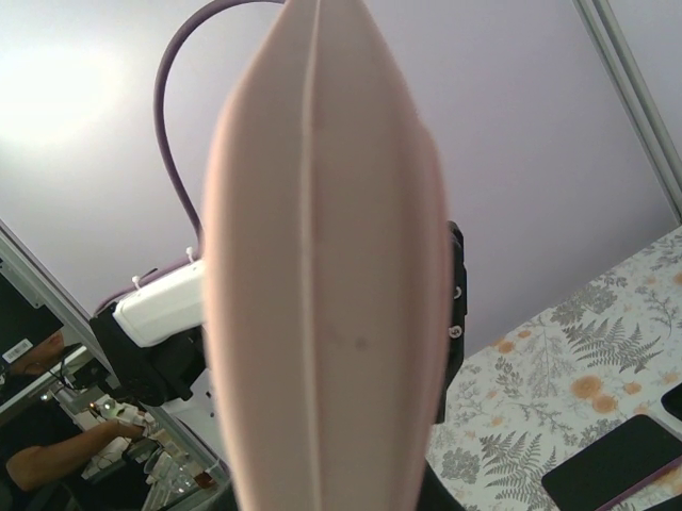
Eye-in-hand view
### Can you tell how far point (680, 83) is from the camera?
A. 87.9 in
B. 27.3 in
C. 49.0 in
B

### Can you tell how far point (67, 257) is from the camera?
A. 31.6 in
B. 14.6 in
A

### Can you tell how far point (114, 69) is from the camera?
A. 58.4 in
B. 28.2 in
B

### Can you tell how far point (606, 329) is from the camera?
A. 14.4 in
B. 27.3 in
B

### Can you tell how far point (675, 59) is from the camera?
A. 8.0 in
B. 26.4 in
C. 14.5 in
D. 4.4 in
B

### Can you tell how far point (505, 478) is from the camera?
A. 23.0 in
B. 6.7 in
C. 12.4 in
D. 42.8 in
A

